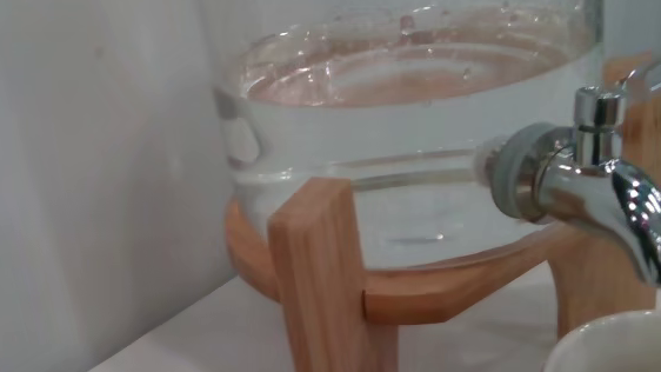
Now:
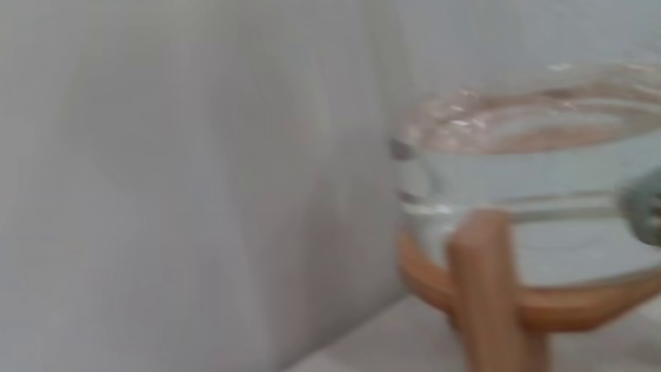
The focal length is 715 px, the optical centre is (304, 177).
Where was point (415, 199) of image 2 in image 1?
[242, 165]
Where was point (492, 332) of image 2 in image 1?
[328, 331]
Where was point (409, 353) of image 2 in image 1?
[247, 335]
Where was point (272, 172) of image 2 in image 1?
[79, 124]
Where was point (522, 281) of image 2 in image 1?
[368, 263]
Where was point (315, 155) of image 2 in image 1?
[137, 105]
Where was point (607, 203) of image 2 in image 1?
[470, 165]
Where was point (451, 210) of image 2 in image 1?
[288, 176]
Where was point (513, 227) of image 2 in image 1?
[360, 196]
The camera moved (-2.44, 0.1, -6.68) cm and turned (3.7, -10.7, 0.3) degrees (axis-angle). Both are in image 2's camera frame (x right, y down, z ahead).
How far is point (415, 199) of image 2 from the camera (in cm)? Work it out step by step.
In image 1: (242, 165)
Lens distortion: small
Corrected for the turn = (242, 165) rotated by (-3.7, 10.7, -0.3) degrees = (376, 211)
Parallax in x = 376 - 415 = -39 px
Pixels from centre = 376 - 304 = 72 px
Depth = (focal length × move right - pixels from centre × move ahead) / parallax = (715 × (-2.44) - 72 × (-6.68)) / (-39) = (-1744.6 - (-480.96)) / (-39) = -1263.64 / (-39) = 32.4 cm
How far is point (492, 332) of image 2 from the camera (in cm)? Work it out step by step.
In image 1: (328, 331)
Lens distortion: small
Corrected for the turn = (328, 331) rotated by (-3.7, 10.7, -0.3) degrees = (467, 384)
Parallax in y = 384 - 332 = 52 px
Pixels from centre = 384 - 177 = 207 px
Depth = (focal length × move down - pixels from centre × move ahead) / parallax = (715 × 0.1 - 207 × (-6.68)) / 52 = (71.5 - (-1382.76)) / 52 = 1454.26 / 52 = 28.0 cm
